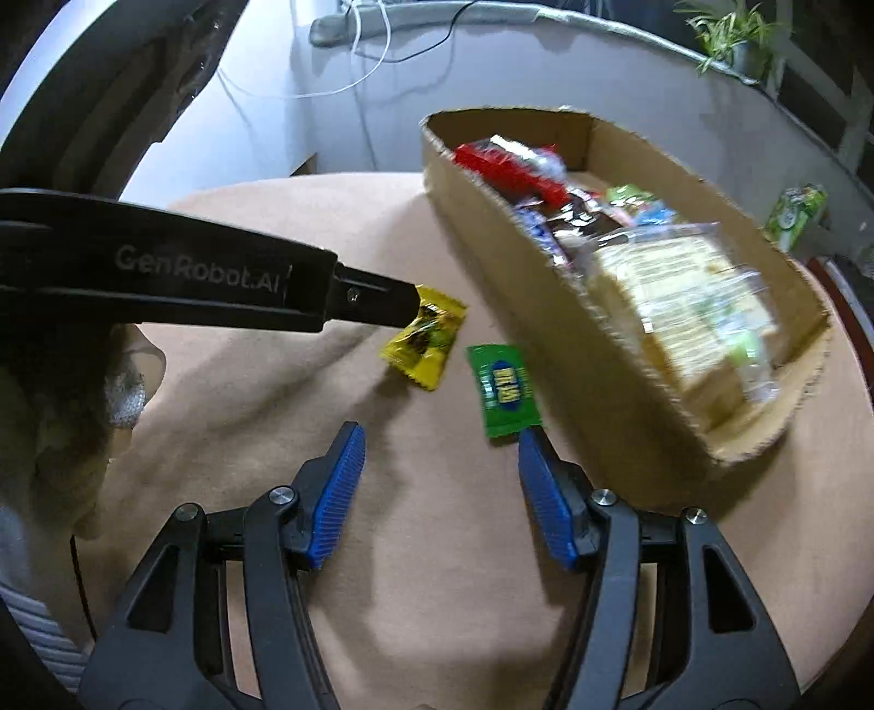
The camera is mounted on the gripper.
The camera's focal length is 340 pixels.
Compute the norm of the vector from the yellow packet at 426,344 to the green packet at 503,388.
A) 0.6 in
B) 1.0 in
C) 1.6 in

C

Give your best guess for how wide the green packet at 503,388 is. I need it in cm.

2.3 cm

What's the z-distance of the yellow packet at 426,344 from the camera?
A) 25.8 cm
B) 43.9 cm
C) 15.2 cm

C

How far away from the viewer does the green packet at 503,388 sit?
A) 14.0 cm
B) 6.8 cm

A

